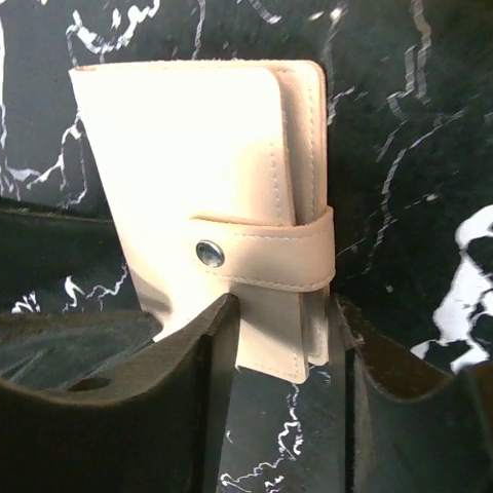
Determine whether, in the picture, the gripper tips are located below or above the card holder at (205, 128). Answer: below
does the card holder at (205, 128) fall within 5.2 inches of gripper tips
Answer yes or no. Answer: yes
